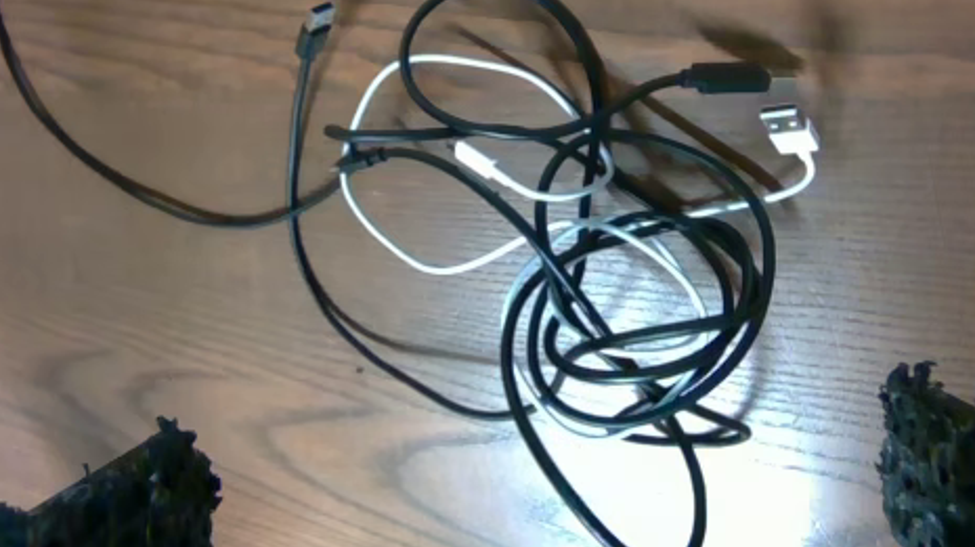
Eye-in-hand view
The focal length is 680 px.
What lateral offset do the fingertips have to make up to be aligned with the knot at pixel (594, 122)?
0.032 meters right

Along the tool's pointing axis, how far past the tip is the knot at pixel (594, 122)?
0.219 meters

